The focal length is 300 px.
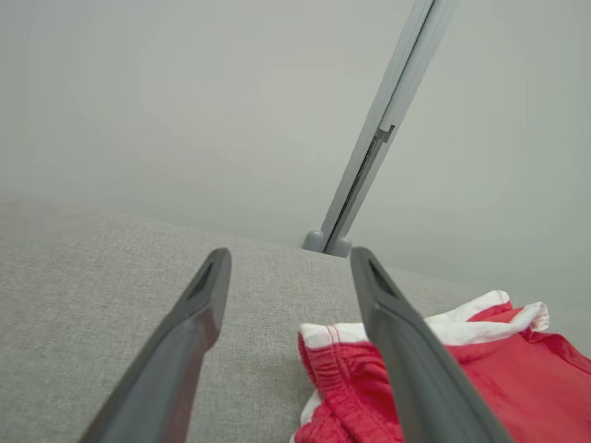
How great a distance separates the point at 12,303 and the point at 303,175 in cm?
51.7

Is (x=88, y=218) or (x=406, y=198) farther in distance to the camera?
(x=406, y=198)

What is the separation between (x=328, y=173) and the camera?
2.107 feet

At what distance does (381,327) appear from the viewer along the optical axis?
0.255ft

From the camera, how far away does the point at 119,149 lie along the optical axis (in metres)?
0.581

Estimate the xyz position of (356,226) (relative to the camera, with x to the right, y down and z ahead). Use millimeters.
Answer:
(146, 11, 714)

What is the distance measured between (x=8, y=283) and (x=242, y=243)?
0.640ft

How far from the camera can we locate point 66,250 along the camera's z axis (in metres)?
0.241

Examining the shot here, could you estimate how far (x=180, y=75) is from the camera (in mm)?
531

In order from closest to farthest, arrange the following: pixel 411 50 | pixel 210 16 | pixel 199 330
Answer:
pixel 199 330, pixel 210 16, pixel 411 50

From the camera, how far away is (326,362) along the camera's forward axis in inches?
6.08

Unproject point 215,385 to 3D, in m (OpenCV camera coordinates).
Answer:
(-0.047, 0.096, 0.172)

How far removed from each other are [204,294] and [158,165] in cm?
58.8

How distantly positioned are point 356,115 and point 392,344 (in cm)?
57.5

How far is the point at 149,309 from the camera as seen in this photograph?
0.208 meters

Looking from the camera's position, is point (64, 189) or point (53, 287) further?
point (64, 189)

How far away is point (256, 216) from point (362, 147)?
0.882 feet

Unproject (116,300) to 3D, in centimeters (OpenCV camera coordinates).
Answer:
(-12.4, 5.5, 20.8)

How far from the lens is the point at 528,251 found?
786 mm

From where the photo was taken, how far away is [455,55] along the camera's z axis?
0.552 m

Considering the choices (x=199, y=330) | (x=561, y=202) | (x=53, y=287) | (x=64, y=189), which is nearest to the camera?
(x=199, y=330)

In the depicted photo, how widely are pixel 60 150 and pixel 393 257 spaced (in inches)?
29.72

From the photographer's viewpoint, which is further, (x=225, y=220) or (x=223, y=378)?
(x=225, y=220)
